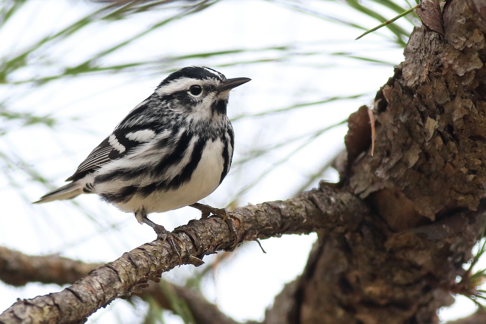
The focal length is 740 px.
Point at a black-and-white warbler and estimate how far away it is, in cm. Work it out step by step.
Location: (162, 149)
Endpoints: (35, 201), (250, 79)
Size in the image = √((250 − 35)² + (201 − 79)²) = 247 px
True size ≈ 11.5 cm
Depth = focal length × true size / size in the image = 740 × 11.5 / 247 = 34.5 cm
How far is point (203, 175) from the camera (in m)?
0.33
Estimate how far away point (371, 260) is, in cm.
32.3
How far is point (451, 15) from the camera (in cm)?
25.2
